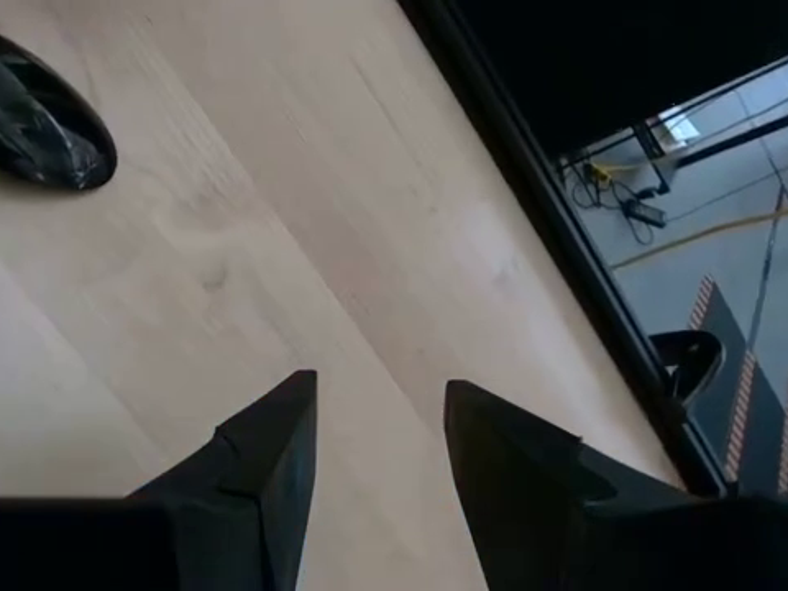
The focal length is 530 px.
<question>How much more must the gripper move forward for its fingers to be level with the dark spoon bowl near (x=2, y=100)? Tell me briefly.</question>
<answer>Roughly 7 cm ahead of the tips.</answer>
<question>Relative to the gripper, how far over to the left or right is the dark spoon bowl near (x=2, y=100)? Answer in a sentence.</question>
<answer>My estimate is 11 cm to the left.</answer>
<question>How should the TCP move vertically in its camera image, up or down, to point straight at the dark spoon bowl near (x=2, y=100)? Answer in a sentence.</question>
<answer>Move up in the image.</answer>
